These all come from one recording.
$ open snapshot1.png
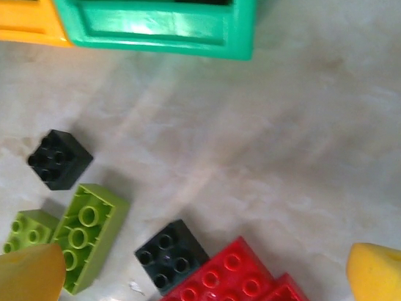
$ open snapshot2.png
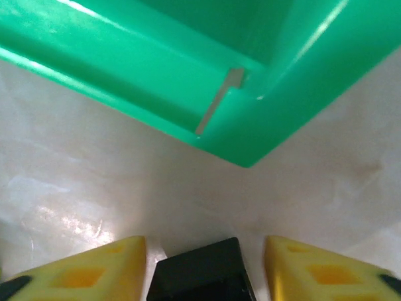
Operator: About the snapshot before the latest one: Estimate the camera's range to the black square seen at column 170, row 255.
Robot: approx. 17.1 cm
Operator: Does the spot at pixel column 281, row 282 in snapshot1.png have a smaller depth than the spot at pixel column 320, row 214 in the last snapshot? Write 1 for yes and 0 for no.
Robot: 0
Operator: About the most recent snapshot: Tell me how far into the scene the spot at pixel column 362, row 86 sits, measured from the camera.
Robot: approx. 8.9 cm
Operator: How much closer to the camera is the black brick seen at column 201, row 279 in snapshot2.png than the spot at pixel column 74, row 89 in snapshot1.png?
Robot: 14.8 cm
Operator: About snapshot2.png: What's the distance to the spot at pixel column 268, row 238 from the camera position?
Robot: approx. 8.9 cm
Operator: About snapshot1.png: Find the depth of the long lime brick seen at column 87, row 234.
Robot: approx. 18.7 cm
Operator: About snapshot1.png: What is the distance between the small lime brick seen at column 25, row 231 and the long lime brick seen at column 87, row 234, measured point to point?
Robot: approx. 5.2 cm
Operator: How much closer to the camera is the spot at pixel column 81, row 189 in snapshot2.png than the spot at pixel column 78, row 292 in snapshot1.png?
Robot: 8.8 cm
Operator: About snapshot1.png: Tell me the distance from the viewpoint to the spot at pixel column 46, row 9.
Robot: approx. 17.9 cm
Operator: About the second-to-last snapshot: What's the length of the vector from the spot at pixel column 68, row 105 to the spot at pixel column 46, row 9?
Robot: approx. 7.1 cm
